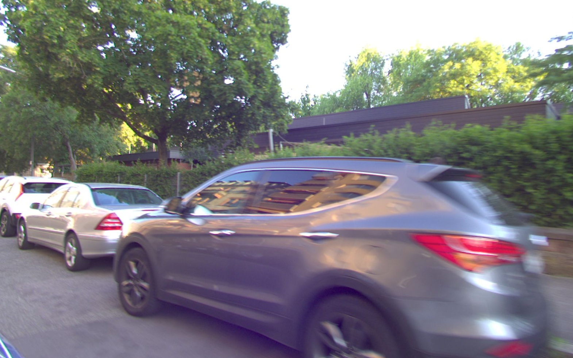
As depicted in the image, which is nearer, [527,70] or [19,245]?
[19,245]

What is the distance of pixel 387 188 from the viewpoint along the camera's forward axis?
2.47m

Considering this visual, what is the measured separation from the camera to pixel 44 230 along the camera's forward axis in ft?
22.1

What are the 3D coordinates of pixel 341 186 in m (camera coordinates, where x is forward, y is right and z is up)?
(2.71, 0.41, -0.05)

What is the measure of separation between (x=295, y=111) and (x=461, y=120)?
584 centimetres

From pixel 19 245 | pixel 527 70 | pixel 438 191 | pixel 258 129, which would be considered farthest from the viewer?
pixel 258 129

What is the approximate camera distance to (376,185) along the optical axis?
8.24 ft

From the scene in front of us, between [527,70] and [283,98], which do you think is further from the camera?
[283,98]

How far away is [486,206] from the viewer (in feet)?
7.39

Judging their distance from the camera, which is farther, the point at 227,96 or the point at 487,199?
the point at 227,96

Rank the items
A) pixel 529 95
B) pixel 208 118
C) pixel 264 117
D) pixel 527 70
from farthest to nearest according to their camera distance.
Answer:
pixel 529 95
pixel 264 117
pixel 208 118
pixel 527 70

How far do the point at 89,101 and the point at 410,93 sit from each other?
102ft

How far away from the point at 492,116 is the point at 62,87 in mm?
15857

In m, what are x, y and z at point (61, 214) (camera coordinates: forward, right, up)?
(6.46, -3.92, -0.60)

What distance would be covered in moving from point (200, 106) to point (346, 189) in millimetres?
11480

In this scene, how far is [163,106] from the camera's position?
15.0m

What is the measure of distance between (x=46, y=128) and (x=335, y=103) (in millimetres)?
32218

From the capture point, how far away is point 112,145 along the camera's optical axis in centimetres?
3448

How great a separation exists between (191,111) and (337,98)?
120ft

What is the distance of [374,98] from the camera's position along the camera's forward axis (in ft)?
149

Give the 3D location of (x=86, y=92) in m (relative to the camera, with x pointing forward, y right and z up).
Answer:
(14.75, -8.07, 3.39)

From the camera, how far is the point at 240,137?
49.0ft

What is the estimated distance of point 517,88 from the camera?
1126 inches
